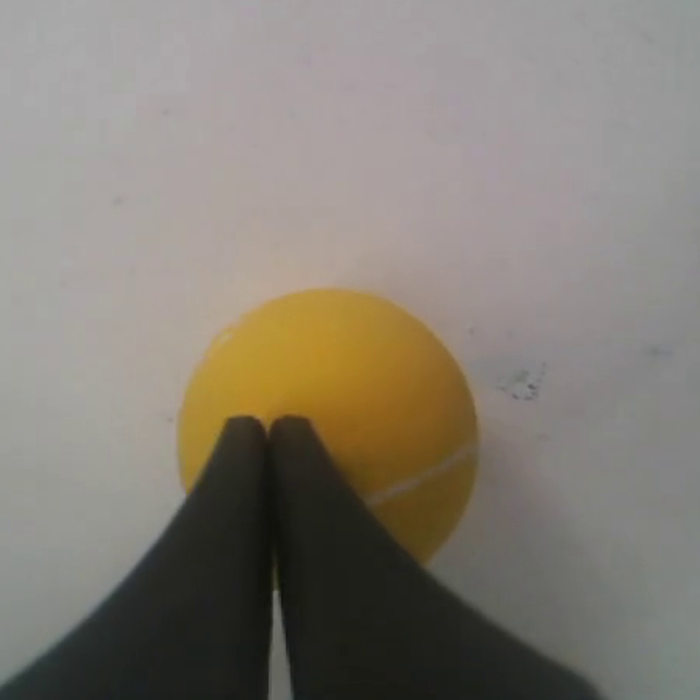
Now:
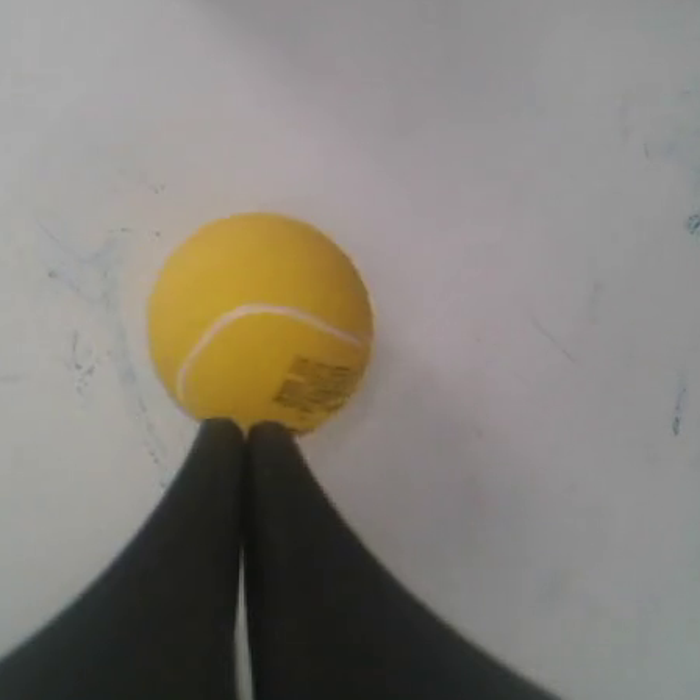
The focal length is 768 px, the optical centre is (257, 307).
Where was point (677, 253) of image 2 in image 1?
out of view
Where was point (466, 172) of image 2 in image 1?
out of view
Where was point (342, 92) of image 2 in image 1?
out of view
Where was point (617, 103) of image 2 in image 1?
out of view
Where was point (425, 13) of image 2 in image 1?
out of view
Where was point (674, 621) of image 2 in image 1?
out of view
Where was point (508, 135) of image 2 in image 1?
out of view
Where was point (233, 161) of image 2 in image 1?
out of view
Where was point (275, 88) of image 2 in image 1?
out of view
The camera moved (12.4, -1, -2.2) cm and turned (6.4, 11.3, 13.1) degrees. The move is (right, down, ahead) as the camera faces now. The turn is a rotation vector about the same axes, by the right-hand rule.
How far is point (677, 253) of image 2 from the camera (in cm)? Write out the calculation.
In image 1: out of view, so can't triangulate
Depth ≈ 27.6 cm
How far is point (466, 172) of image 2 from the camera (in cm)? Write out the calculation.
In image 1: out of view, so can't triangulate
Depth ≈ 26.1 cm
